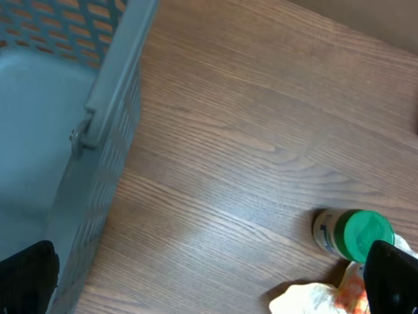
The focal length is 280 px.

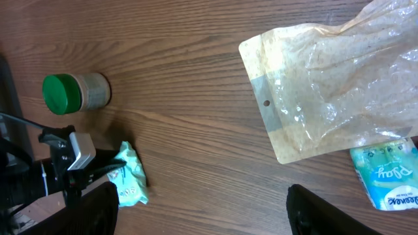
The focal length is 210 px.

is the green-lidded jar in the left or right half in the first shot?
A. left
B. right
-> B.
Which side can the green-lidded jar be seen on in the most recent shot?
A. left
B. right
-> A.
